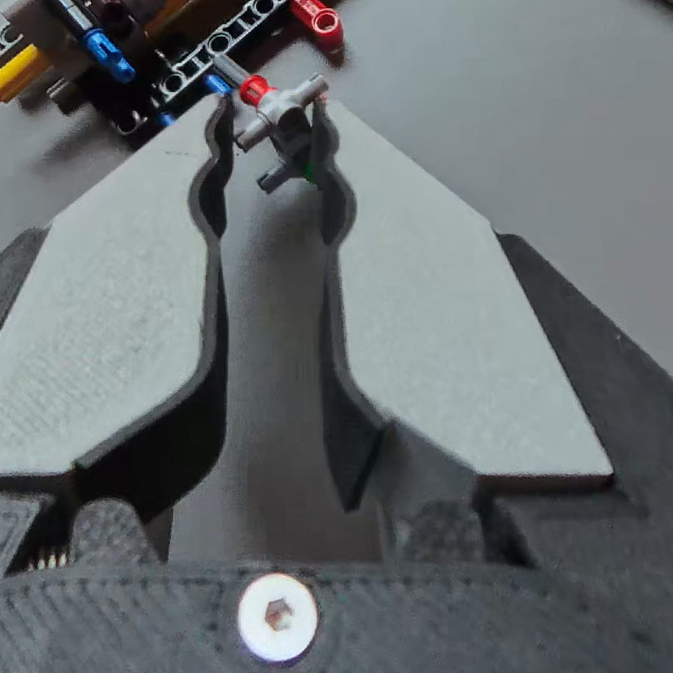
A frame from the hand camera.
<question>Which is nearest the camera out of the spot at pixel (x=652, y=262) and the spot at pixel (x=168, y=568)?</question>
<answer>the spot at pixel (x=168, y=568)</answer>
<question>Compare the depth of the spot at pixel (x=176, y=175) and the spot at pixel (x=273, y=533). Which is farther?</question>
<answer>the spot at pixel (x=273, y=533)</answer>
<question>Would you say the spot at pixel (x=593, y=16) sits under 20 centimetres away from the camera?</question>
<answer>yes</answer>
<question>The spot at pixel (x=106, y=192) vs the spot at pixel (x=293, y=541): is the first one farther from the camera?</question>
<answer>no</answer>
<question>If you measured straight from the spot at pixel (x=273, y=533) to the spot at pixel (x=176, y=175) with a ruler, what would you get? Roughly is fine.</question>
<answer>8 centimetres</answer>
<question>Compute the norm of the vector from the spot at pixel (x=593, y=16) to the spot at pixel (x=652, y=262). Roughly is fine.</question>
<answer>6 centimetres</answer>
